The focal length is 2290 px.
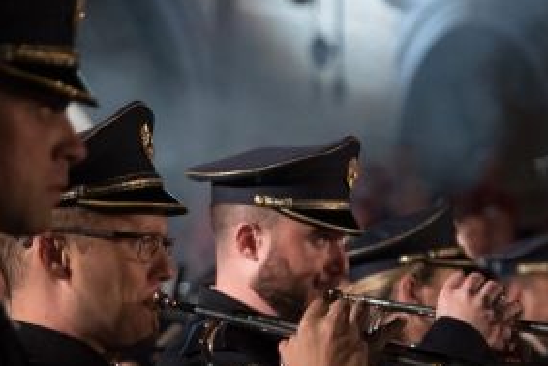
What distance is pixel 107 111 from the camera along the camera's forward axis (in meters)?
13.4

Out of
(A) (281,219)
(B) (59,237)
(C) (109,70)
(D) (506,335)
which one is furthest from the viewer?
(C) (109,70)

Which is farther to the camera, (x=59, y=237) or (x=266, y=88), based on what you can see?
(x=266, y=88)

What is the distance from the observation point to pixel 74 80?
333 cm

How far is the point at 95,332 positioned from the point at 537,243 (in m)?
4.38

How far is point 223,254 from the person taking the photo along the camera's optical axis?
224 inches

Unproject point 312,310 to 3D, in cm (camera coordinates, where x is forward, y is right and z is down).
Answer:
(410, 7, 23)

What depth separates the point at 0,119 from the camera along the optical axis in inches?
128

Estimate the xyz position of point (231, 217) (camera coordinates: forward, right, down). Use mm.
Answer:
(5666, -106, 86)

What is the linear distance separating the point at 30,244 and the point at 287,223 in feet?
4.23

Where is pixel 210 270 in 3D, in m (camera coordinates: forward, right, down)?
(6.94, -0.19, 0.26)

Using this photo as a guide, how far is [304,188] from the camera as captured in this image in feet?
18.5

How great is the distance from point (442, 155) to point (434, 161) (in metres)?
0.14

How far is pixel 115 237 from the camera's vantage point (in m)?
4.46

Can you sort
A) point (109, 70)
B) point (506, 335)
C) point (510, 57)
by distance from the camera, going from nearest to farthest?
point (506, 335)
point (109, 70)
point (510, 57)

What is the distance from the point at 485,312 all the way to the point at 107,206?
1.91 meters

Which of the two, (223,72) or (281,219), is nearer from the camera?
(281,219)

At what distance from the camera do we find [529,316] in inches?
329

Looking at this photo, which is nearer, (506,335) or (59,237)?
(59,237)

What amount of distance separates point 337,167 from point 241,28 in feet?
32.1

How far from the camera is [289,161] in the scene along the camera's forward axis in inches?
222

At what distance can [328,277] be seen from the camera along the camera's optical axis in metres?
5.67

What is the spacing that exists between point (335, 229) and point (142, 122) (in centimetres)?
95
